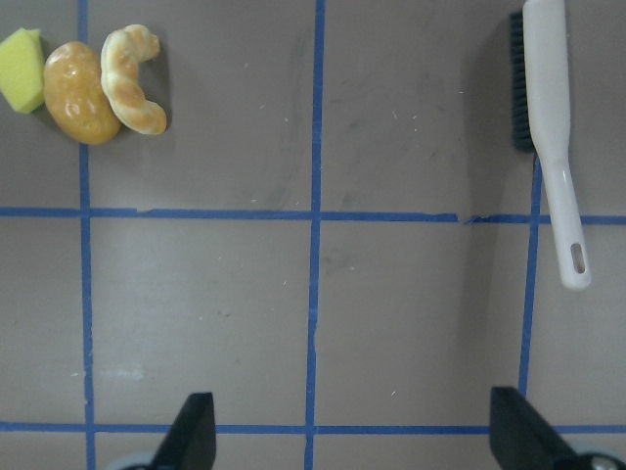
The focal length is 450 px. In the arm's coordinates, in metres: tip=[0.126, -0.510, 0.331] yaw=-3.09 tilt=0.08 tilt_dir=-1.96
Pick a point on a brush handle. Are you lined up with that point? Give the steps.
Brush handle: at (570, 245)
Where the gripper would land: (319, 279)
Offset right in the picture ≈ 0.226 m
Offset up in the picture ≈ 0.035 m
Picture right, in the arm's axes = (cos(yaw), sin(yaw)) = (cos(-3.09), sin(-3.09)) = (-0.999, -0.052)
Picture up, in the arm's axes = (-sin(yaw), cos(yaw)) = (0.052, -0.999)
Move = offset right × picture right + offset up × picture up = 0.226 × (-0.999, -0.052) + 0.035 × (0.052, -0.999) = (-0.224, -0.047) m
New position = tip + move = (0.126, -0.510) + (-0.224, -0.047) = (-0.098, -0.557) m
Length of the move = √((-0.224)² + (-0.047)²) = 0.229 m
Lined up (within 0.02 m)? 0.229 ≥ 0.02, so no
